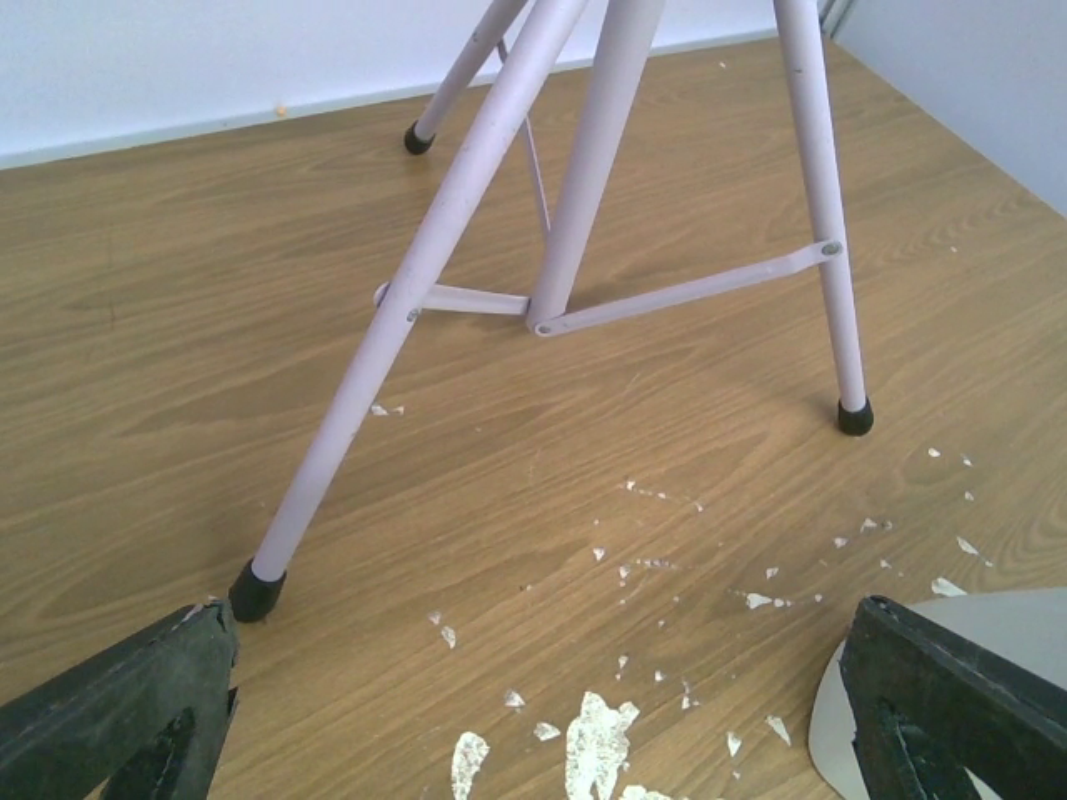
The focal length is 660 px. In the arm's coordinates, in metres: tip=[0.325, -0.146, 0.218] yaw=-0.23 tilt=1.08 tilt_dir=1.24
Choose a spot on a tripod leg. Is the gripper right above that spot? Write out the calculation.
Tripod leg: pixel (806, 82)
Going straight down, the gripper lands at: (445, 788)
Offset right in the picture ≈ 0.102 m
Offset up in the picture ≈ 0.202 m
Picture right, in the arm's axes = (cos(yaw), sin(yaw)) = (cos(-0.23), sin(-0.23)) = (0.974, -0.228)
Picture up, in the arm's axes = (-sin(yaw), cos(yaw)) = (0.228, 0.974)
Move = offset right × picture right + offset up × picture up = 0.102 × (0.974, -0.228) + 0.202 × (0.228, 0.974) = (0.145, 0.173) m
New position = tip + move = (0.325, -0.146) + (0.145, 0.173) = (0.470, 0.027) m
Distance to move = √(0.145² + 0.173²) = 0.226 m
Lined up (within 0.02 m)? 0.226 ≥ 0.02, so no
